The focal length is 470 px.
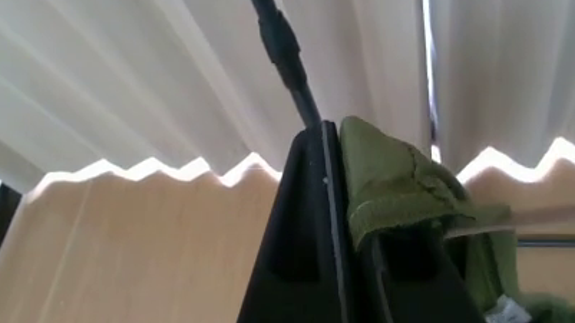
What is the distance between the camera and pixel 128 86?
1.07 m

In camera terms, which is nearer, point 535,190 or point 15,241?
point 535,190

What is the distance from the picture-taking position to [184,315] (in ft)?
4.02

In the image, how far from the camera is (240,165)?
1.35 m

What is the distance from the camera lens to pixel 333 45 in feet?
2.85

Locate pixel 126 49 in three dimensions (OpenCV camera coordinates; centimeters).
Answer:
(-32.6, -22.8, 95.3)

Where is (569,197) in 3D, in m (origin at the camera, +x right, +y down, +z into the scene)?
(0.657, 0.083, 1.062)

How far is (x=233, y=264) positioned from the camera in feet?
4.09

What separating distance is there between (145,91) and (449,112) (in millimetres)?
671

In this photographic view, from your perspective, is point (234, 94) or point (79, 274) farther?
point (79, 274)

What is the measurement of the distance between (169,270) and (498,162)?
91.0cm

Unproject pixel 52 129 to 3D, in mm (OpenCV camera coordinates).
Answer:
(-643, -88, 1291)

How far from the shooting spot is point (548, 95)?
0.86 meters

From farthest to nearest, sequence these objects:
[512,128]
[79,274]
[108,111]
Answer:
[79,274]
[108,111]
[512,128]

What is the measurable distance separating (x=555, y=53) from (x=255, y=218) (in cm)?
82.5

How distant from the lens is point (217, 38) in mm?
868

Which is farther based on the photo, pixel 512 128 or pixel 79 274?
pixel 79 274

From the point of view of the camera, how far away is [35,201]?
1.59 metres

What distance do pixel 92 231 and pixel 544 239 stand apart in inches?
49.38

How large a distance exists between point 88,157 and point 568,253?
1302 mm

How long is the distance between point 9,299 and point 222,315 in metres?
0.73

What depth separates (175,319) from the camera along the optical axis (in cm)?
123.0

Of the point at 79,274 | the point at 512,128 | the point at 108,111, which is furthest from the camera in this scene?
the point at 79,274
